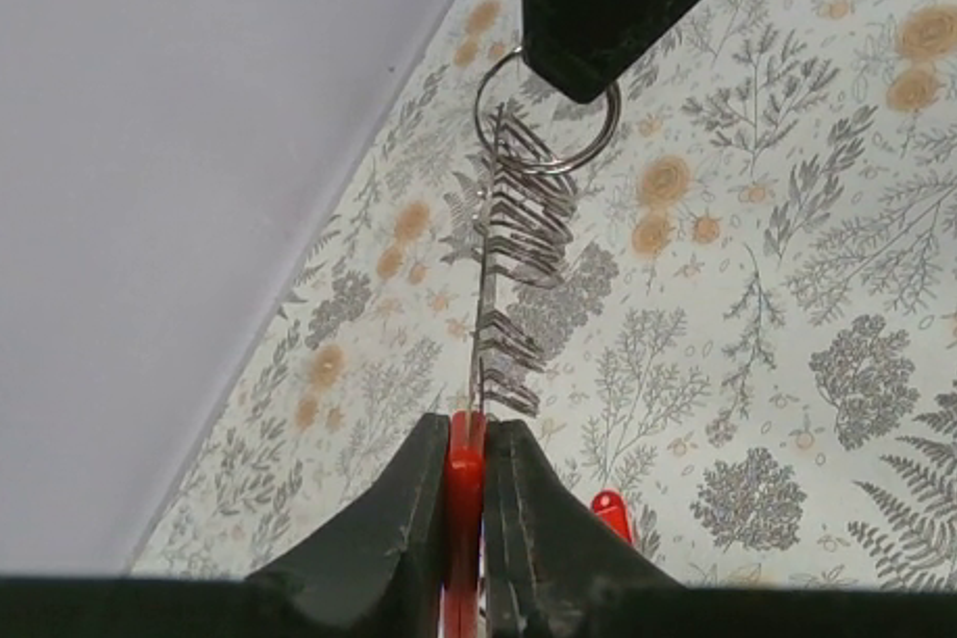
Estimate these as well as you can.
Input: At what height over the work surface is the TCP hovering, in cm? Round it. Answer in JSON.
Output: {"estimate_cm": 33}
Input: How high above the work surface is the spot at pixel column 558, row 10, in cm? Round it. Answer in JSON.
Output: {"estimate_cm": 37}
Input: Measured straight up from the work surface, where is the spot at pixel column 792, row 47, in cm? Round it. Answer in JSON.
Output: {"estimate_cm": 0}
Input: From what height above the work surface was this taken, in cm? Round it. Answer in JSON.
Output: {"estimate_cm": 44}
